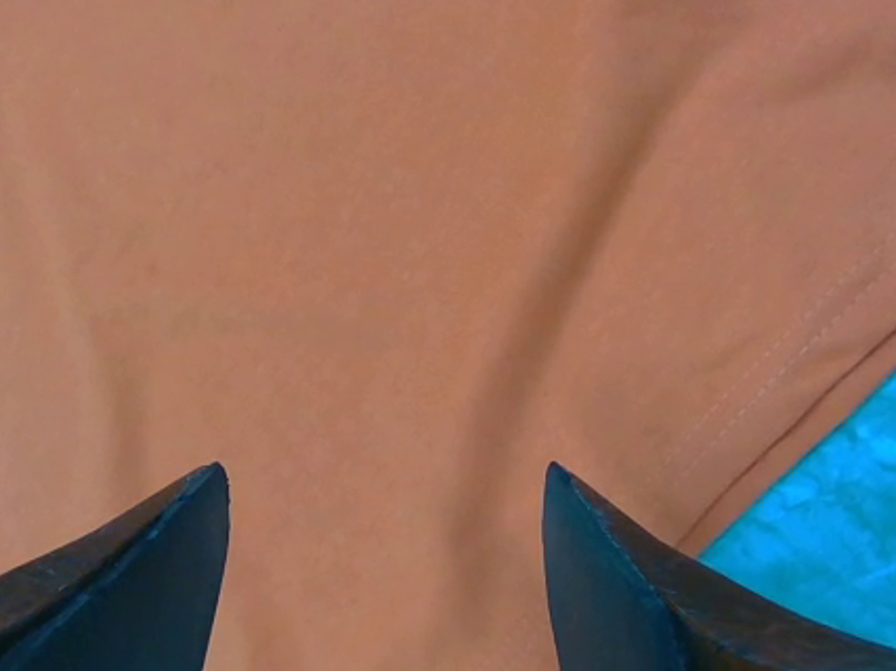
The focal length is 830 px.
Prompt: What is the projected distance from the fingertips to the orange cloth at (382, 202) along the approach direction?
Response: 12.1 centimeters.

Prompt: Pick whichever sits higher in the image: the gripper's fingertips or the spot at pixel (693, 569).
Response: The gripper's fingertips.

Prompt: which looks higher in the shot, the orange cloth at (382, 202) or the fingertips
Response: The orange cloth at (382, 202).

